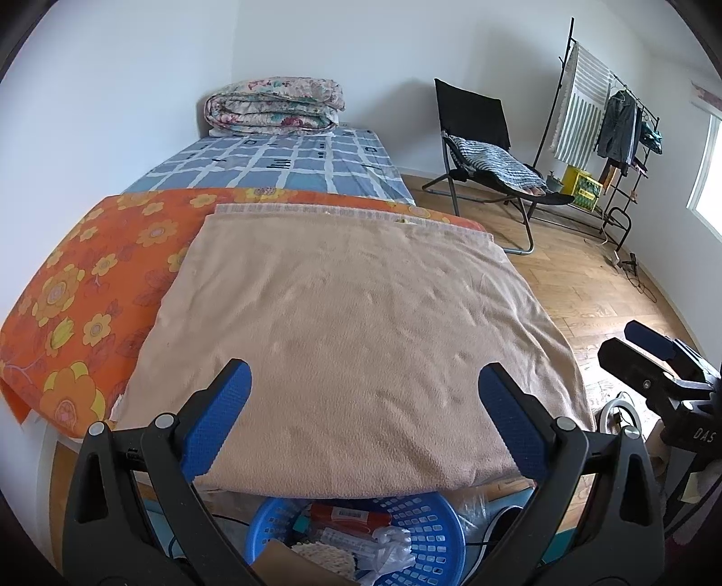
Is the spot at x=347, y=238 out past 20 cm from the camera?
yep
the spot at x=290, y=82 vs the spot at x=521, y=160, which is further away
The spot at x=521, y=160 is further away.
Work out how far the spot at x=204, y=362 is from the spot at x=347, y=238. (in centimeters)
That's roughly 33.2 cm.
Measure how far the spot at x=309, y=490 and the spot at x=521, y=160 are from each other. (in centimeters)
My estimate is 241.3 cm.
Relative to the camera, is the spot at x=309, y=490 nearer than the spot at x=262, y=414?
yep
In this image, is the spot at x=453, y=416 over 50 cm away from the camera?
nope
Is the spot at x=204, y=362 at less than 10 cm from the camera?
nope
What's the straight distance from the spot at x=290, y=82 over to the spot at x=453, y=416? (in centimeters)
149.4 cm
